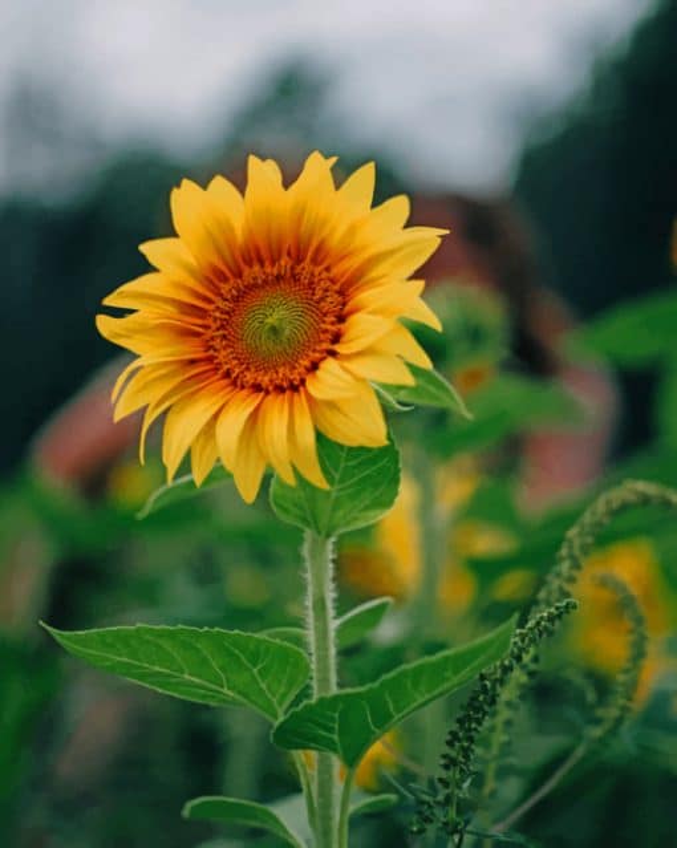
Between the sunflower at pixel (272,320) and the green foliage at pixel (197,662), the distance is 0.14 meters.
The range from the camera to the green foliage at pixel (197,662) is 0.69 meters.
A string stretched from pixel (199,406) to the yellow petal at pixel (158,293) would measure 0.05 meters.
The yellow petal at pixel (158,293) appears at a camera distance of 0.73 meters.
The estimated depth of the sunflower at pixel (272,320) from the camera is 0.75 meters.
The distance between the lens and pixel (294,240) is 0.74 meters.
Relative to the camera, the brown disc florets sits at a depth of 0.75 meters.
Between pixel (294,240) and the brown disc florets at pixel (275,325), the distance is 0.03 meters.
